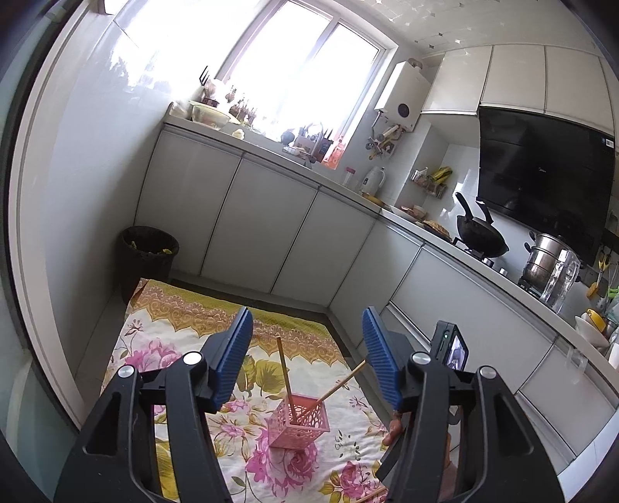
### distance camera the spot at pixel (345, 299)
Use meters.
1.397

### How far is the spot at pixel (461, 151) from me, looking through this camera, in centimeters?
146.5

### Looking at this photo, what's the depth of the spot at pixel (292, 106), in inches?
59.4

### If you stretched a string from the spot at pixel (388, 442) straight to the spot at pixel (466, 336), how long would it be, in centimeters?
70.0

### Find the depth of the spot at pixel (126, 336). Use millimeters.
370

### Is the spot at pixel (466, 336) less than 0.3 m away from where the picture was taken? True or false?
false

